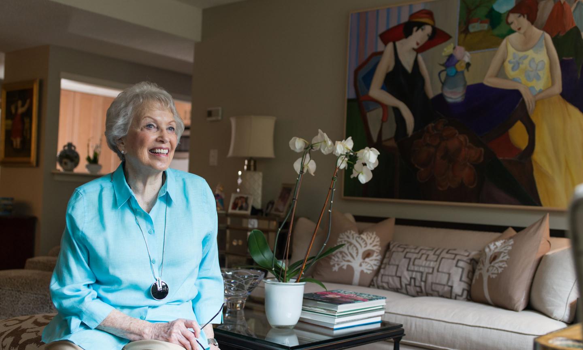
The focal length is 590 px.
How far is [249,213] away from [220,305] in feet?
8.62

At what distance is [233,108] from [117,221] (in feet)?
11.5

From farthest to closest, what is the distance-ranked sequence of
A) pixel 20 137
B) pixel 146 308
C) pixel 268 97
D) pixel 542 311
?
pixel 20 137, pixel 268 97, pixel 542 311, pixel 146 308

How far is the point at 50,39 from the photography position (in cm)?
573

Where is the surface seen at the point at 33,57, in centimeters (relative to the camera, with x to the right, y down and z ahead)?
(-272, -124, 618)

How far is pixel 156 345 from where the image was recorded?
155 cm

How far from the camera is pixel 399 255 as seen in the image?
11.2 ft

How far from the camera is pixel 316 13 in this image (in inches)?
180

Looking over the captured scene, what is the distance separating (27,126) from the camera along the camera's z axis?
20.1 ft

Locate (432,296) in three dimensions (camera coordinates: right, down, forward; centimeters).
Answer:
(77, 66, 319)

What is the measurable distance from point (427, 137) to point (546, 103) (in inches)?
29.9

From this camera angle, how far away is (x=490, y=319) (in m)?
2.66

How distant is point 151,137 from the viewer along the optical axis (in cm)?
176

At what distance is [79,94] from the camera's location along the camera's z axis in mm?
8852

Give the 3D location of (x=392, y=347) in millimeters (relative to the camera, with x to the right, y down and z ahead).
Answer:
(510, 869, 2943)

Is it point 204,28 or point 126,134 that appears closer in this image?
point 126,134

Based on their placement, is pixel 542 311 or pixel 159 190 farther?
pixel 542 311

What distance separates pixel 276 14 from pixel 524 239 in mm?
2808

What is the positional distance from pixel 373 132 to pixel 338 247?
1881 mm

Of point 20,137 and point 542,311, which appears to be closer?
point 542,311

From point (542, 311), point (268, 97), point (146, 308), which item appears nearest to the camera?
point (146, 308)

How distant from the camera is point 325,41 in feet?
14.8

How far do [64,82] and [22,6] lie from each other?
11.3 feet
